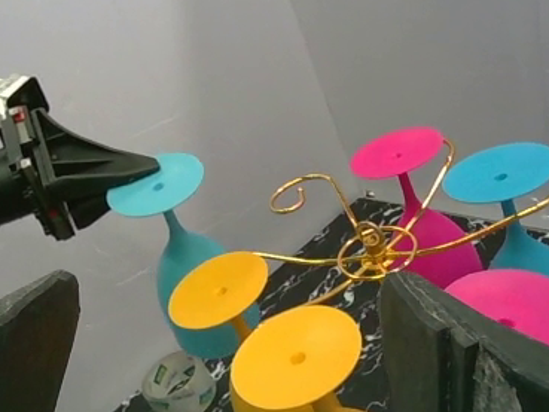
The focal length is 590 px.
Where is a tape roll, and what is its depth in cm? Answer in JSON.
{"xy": [177, 388], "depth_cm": 86.7}
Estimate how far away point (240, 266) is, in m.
0.414
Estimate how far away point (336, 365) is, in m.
0.301
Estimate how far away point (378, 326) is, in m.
0.814
